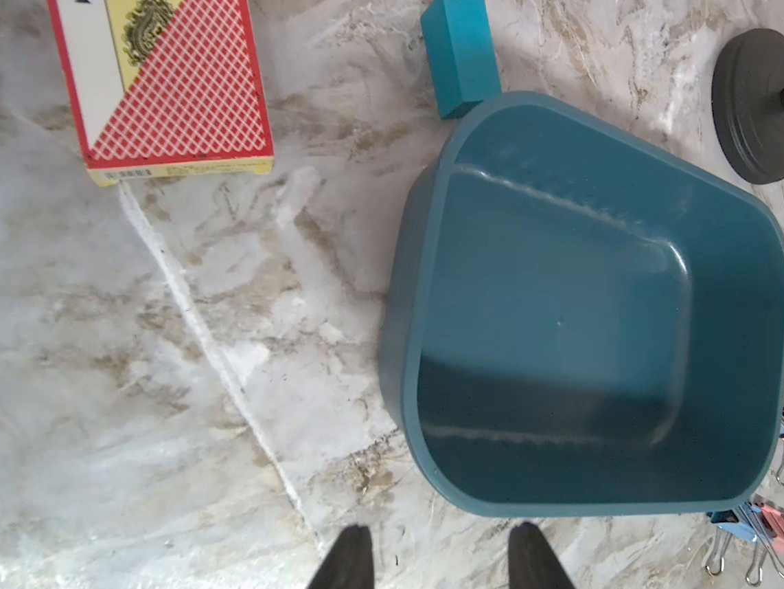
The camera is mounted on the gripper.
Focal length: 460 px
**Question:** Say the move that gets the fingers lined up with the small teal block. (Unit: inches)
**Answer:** 0.3 right / 3.2 up

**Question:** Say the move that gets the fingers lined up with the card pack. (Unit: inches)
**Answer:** 4.3 left / 3.5 up

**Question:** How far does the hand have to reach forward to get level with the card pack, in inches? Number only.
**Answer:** 5.1

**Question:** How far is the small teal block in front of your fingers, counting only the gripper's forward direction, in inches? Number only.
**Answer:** 7.3

